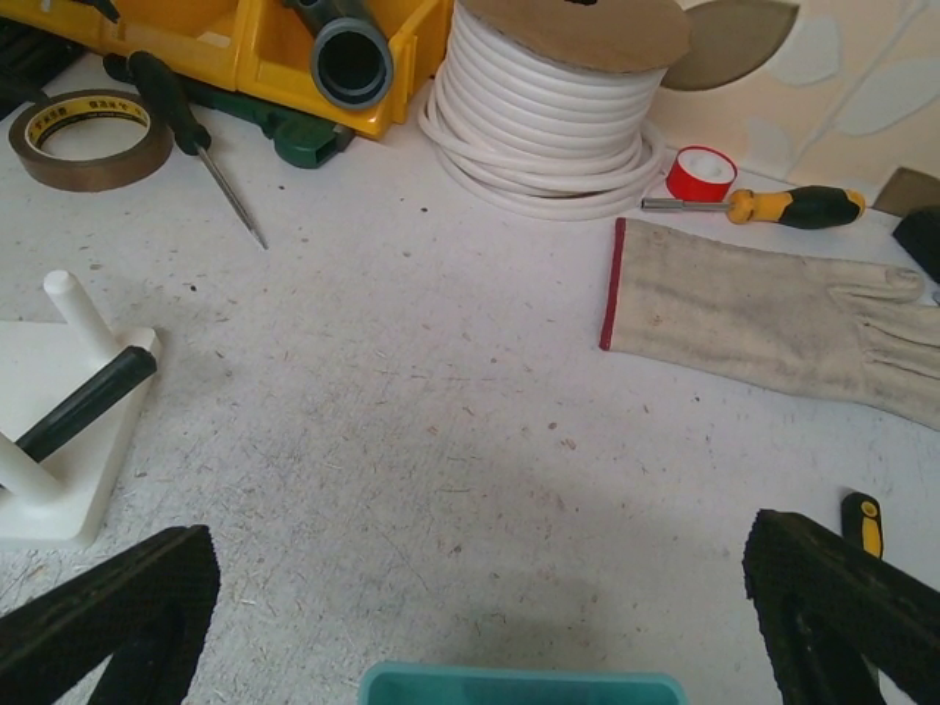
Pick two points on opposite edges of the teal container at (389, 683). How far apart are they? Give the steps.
Physical size ≈ 10.4 cm
Opposite edges: (362, 683), (677, 683)
Size in the image = 677 - 362 = 315 px
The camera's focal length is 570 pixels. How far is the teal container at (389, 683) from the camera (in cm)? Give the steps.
Distance from the camera = focal length · physical size / size in the image = 570 · 10.4 / 315 = 18.8 cm
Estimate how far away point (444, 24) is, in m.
0.484
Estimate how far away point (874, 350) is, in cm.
35.8
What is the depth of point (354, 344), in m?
0.344
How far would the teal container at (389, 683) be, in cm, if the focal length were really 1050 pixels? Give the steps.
Distance from the camera = focal length · physical size / size in the image = 1050 · 10.4 / 315 = 34.7 cm
